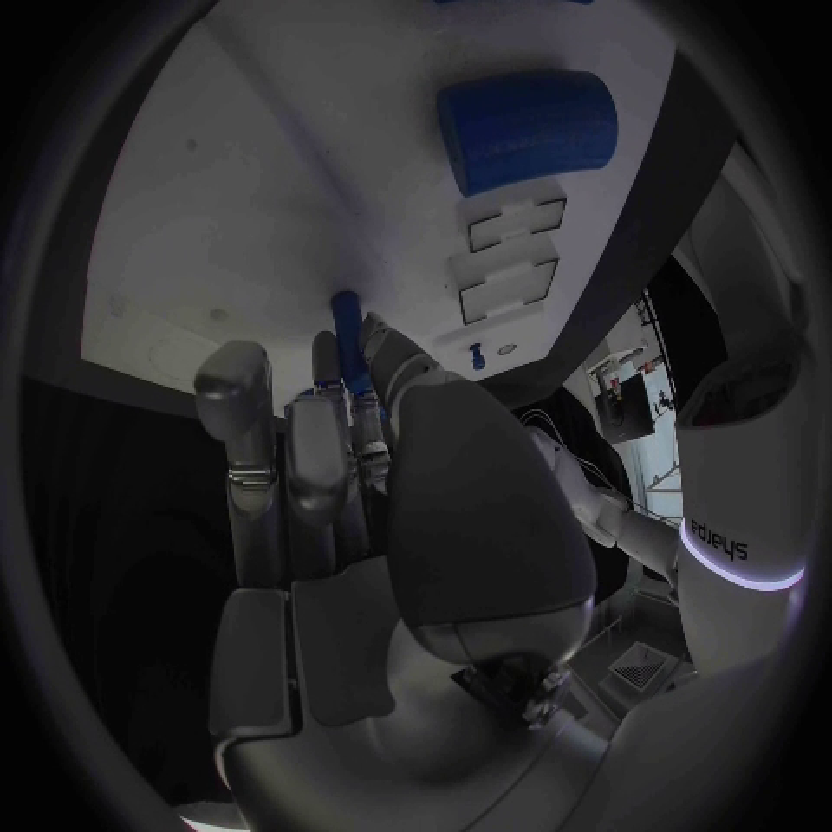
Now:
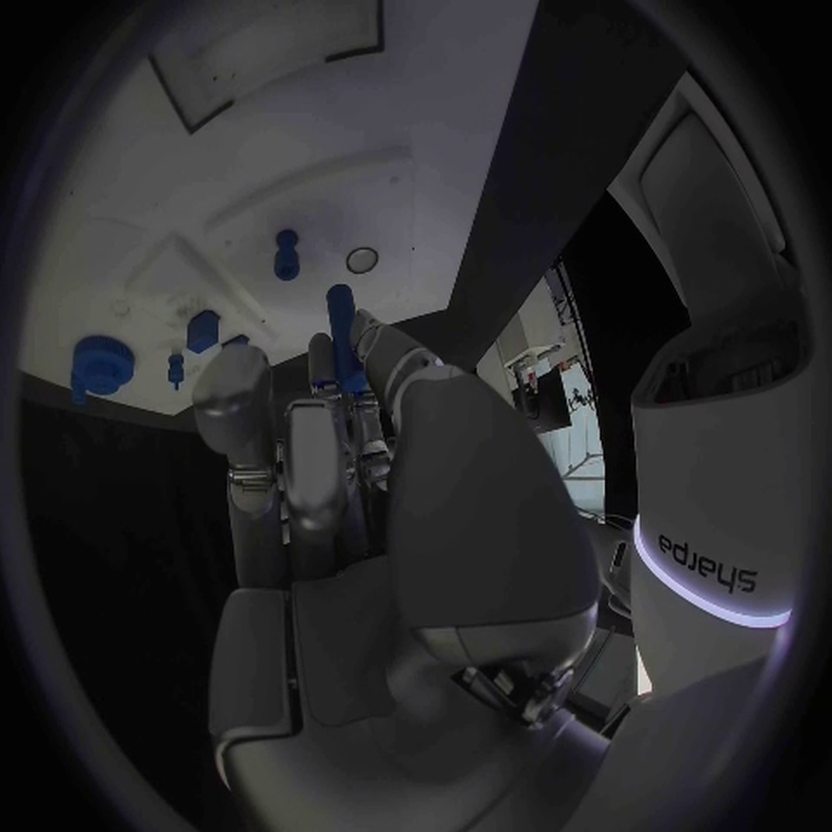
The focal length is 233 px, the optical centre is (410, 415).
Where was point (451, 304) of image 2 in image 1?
[550, 353]
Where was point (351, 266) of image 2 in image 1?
[500, 350]
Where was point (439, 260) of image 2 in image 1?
[546, 336]
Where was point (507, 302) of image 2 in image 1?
[588, 344]
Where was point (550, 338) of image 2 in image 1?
[631, 342]
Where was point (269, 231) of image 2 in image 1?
[467, 342]
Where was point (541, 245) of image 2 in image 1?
[611, 313]
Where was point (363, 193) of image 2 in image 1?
[517, 323]
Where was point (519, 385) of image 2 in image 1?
[602, 392]
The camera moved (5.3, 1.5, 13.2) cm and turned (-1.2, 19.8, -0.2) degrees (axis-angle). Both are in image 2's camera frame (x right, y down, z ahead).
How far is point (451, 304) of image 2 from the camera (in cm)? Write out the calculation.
In image 1: (550, 353)
Lens distortion: too large to triangulate
Depth: about 24.9 cm
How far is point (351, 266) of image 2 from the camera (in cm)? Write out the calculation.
In image 1: (500, 350)
Lens distortion: too large to triangulate
Depth: about 14.2 cm
